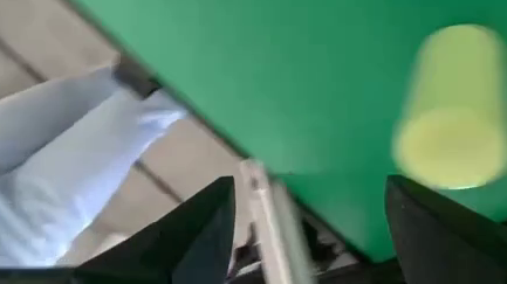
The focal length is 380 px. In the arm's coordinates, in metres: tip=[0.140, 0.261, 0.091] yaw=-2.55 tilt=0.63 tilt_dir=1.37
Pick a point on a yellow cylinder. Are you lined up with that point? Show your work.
Yellow cylinder: at (470, 63)
Going straight down, the gripper lands at: (388, 45)
Error right in the picture ≈ 0.030 m
Error up in the picture ≈ 0.018 m (measured parallel to the ground, though from here the point appears below the landing spot)
Picture right, in the arm's axes = (cos(yaw), sin(yaw)) = (cos(-2.55), sin(-2.55)) = (-0.830, -0.558)
Picture up, in the arm's axes = (-sin(yaw), cos(yaw)) = (0.558, -0.830)
Move = error right * picture right + error up * picture up = 0.030 * (-0.830, -0.558) + 0.018 * (0.558, -0.830) = (-0.015, -0.032) m
Target = tip + move = (0.140, 0.261) + (-0.015, -0.032) = (0.125, 0.229) m
Length of the move = sqrt((-0.015)^2 + (-0.032)^2) = 0.035 m
Lined up (within 0.02 m)? 0.035 >= 0.02, so no
